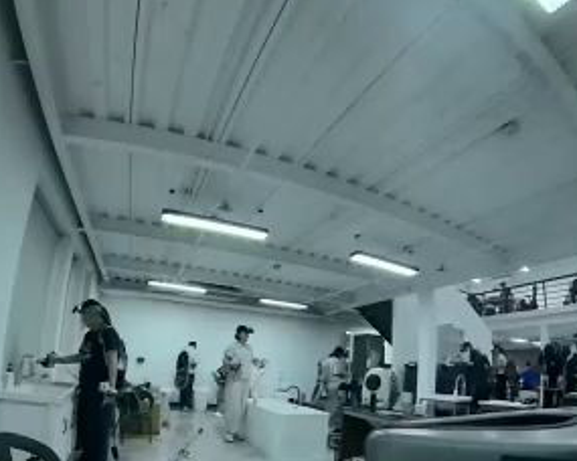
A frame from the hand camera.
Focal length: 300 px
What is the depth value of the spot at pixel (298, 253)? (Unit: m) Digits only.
4.808
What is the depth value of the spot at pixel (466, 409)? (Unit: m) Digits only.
4.033
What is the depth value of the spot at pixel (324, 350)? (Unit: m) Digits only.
5.255
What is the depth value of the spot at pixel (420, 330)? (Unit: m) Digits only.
4.984
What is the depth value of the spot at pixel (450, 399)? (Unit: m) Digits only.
4.143
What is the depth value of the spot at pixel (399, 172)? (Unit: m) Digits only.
3.112
